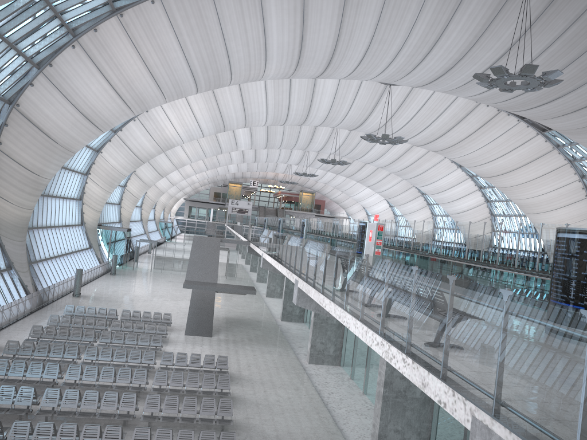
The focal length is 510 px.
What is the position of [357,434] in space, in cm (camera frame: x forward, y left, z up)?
(1637, -208, -691)

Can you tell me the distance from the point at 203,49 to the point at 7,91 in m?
9.65

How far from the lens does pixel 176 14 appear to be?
24.4m

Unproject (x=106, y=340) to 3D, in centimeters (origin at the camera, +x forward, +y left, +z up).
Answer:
(2246, 827, -531)

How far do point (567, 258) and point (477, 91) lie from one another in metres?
28.8

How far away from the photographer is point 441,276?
541 cm

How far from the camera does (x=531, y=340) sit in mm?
3823

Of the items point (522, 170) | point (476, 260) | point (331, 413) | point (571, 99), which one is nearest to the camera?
point (476, 260)

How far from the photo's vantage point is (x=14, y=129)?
25637 millimetres

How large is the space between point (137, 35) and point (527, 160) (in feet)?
128

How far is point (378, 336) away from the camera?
23.4ft

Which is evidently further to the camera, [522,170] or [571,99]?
[522,170]

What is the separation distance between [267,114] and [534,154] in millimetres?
25571

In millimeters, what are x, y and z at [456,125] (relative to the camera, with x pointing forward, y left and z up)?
(47603, -15218, 8830)

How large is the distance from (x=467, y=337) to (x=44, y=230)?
36.4m

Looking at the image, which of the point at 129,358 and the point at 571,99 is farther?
the point at 571,99

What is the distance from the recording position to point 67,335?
2167 centimetres

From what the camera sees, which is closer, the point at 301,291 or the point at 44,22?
the point at 301,291

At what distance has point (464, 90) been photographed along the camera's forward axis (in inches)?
1376

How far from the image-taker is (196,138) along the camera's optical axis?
49.3 metres

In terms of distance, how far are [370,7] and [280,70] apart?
23.8 ft

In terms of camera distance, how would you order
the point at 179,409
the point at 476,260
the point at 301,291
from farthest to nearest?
the point at 476,260 > the point at 179,409 > the point at 301,291

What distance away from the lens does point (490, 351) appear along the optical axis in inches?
170
